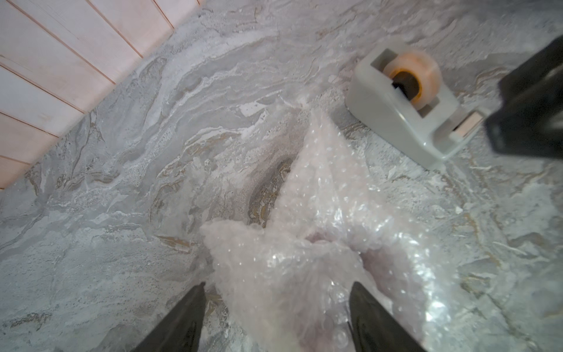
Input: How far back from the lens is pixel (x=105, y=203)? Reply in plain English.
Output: Roughly 0.275 m from the viewpoint.
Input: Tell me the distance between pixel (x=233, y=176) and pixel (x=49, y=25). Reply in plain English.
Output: About 0.312 m, straight-line.
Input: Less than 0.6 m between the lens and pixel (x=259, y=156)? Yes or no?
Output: yes
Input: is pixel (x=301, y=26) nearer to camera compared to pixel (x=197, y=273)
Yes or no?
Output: no
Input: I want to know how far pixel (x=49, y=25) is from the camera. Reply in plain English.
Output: Estimated at 0.261 m.
